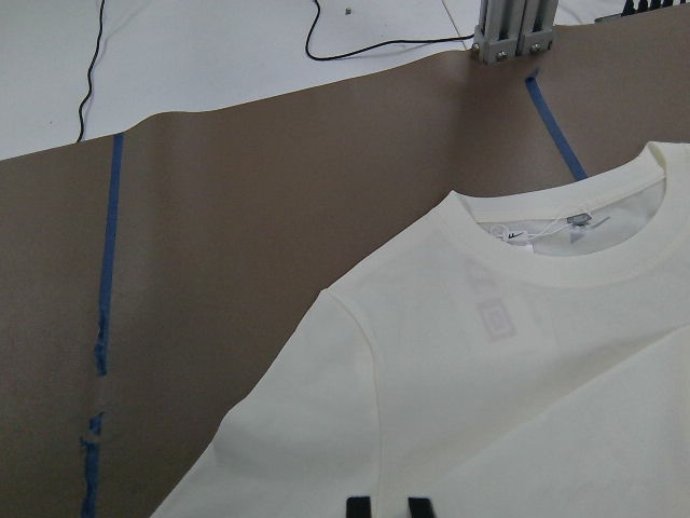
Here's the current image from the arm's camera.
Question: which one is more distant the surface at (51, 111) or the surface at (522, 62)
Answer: The surface at (51, 111).

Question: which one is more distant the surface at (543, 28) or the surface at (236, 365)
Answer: The surface at (543, 28).

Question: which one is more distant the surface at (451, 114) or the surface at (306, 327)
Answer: The surface at (451, 114).

